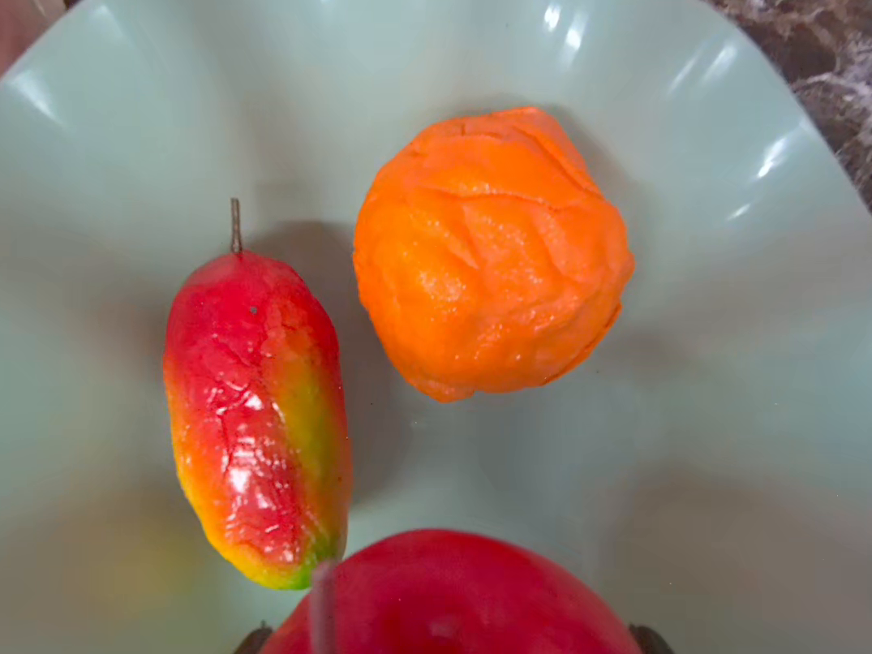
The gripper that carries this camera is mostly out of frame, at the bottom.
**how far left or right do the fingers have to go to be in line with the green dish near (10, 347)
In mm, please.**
Maybe 96 mm left.

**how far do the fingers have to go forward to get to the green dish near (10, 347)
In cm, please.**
Around 4.3 cm to go.

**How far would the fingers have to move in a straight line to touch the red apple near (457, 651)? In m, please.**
The red apple near (457, 651) is 0.030 m away.

